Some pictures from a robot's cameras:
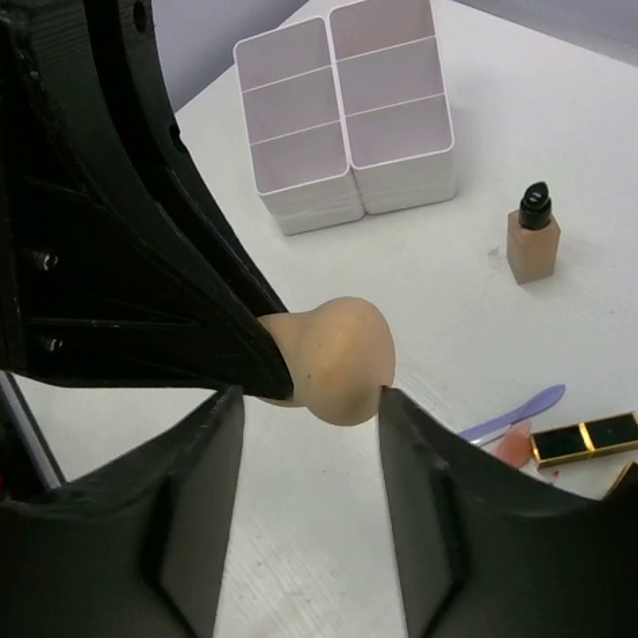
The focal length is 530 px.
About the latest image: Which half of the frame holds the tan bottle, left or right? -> Right.
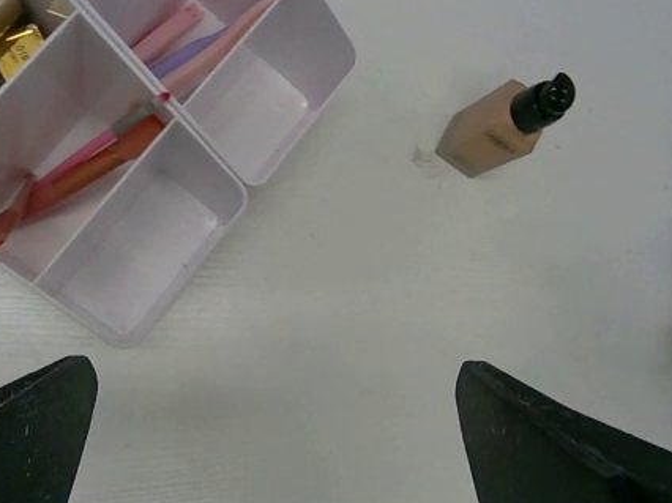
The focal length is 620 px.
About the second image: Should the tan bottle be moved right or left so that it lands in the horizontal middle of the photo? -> Left.
